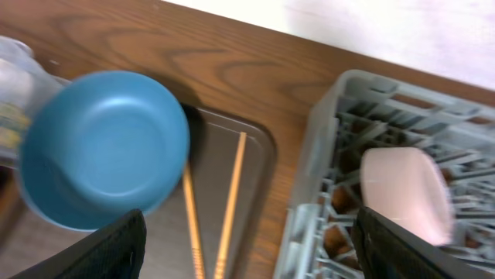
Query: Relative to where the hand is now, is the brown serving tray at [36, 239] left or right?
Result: left
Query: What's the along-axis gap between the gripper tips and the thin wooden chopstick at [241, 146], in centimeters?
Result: 25.0
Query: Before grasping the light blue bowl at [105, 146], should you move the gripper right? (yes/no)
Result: No.
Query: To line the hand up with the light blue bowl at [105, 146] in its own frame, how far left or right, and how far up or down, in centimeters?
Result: left by 19.7 / down by 8.4
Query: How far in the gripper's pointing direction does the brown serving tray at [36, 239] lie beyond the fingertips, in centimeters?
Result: 15.6
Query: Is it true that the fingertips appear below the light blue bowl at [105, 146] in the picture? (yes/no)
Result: Yes.
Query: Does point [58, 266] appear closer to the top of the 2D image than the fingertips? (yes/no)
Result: No.
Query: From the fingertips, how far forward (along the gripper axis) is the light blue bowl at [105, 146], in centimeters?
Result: 24.0
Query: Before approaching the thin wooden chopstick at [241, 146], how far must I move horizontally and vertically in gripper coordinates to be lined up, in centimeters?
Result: left by 0.7 / down by 8.8
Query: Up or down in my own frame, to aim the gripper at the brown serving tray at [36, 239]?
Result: down
